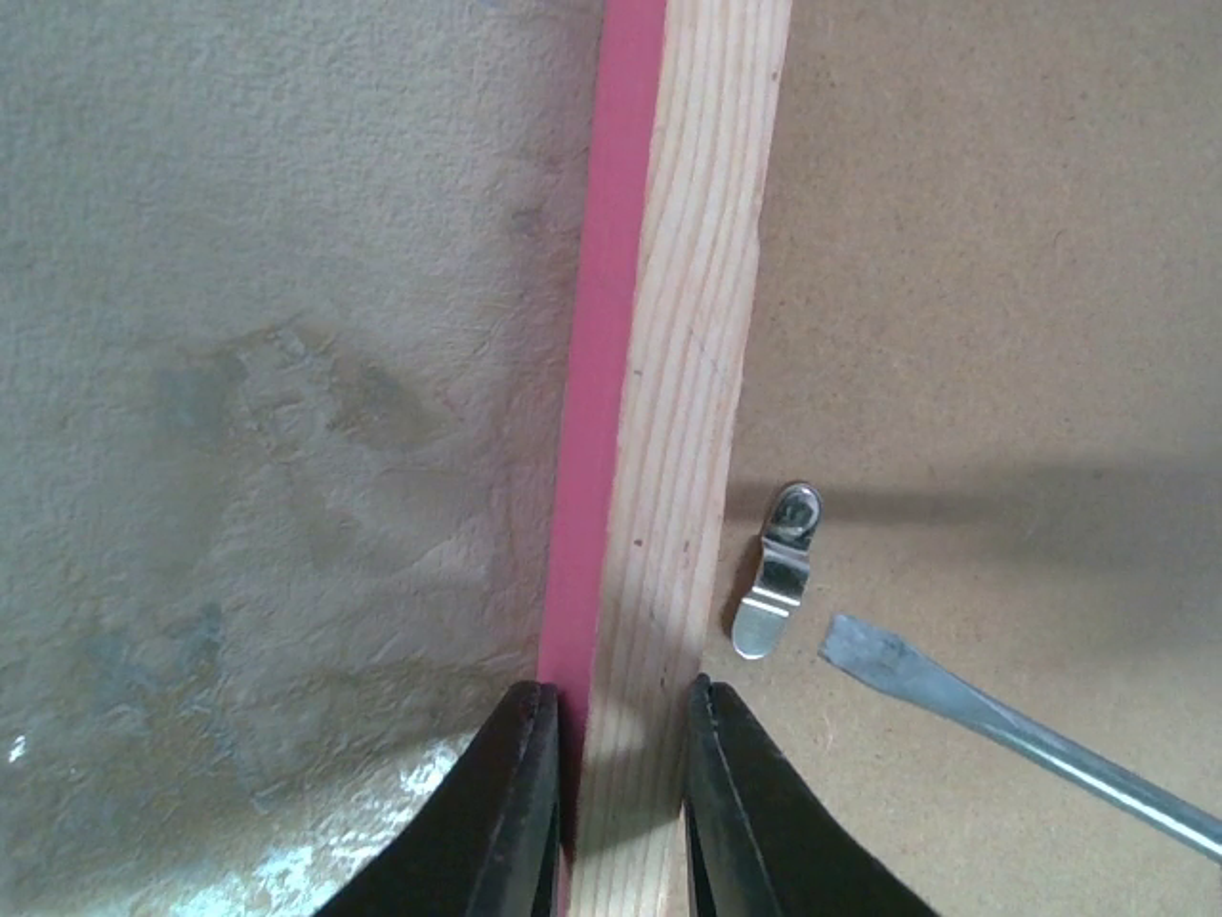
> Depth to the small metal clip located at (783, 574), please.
Roughly 3.9 inches.
